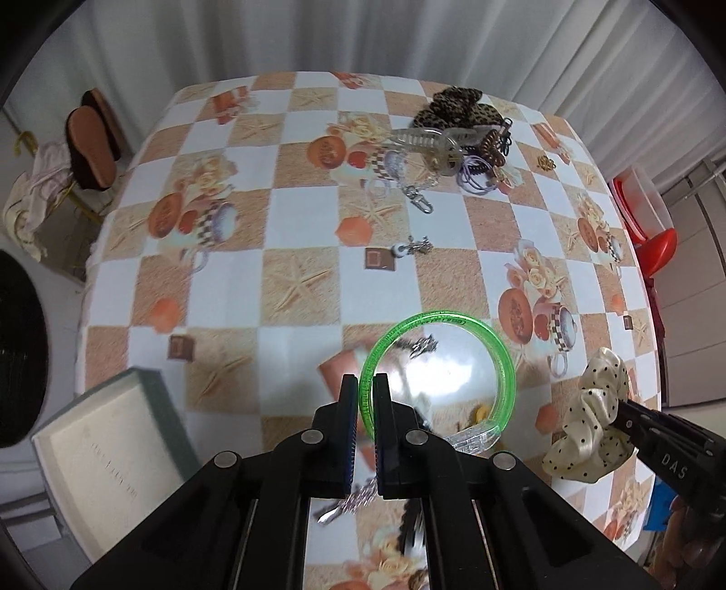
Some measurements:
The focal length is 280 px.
1. Pixel (193,382) — depth? Reply in plain English.
I'd estimate 18 cm.
2. Tell me the distance from the viewpoint to pixel (215,137). Reply in plain English.
25 cm from the camera.
3. Do you see a small charm anywhere? Reply YES or NO.
YES
